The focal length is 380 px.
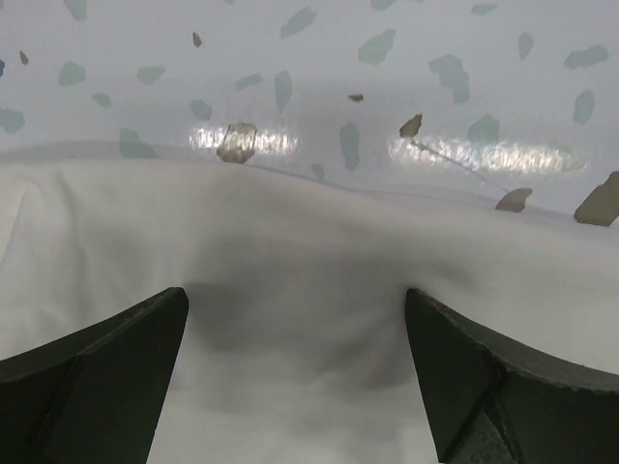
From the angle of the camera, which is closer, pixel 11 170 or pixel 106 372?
pixel 106 372

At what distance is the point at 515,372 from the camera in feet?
0.23

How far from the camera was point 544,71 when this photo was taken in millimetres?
132

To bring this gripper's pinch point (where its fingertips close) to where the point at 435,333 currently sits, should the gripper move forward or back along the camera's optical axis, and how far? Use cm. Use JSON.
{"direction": "back", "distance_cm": 3.6}

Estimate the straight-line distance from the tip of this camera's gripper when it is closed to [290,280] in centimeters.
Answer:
0.8

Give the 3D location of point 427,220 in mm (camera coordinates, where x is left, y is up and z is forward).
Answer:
(-42, 5, 142)

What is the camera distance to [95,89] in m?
0.15

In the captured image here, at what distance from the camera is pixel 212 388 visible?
165 mm

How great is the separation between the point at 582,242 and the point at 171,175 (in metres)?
0.16

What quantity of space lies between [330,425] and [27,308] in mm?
144

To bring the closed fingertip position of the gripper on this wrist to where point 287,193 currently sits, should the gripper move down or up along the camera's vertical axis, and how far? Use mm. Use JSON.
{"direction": "up", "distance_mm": 41}

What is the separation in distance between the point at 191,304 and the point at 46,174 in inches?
3.17

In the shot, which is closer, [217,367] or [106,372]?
[106,372]

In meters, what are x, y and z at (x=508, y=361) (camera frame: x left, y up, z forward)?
(-0.040, -0.026, 0.078)

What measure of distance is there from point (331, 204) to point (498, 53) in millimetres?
80

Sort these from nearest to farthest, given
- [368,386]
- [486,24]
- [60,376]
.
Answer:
[60,376], [486,24], [368,386]

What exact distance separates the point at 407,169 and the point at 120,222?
11.8cm

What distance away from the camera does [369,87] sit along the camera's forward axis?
13.9 cm

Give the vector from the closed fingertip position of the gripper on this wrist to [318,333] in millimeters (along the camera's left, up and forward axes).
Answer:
(-9, -16, 7)

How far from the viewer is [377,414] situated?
0.522ft

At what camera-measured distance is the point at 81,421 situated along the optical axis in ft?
0.27

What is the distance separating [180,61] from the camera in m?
0.14

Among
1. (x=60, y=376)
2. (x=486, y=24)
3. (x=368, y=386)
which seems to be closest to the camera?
(x=60, y=376)

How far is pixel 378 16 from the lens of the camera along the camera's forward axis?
13.4 cm

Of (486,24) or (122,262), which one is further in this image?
(122,262)

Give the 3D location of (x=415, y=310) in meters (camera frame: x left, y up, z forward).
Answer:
(-0.035, -0.027, 0.134)

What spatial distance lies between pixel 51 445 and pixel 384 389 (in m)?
0.12
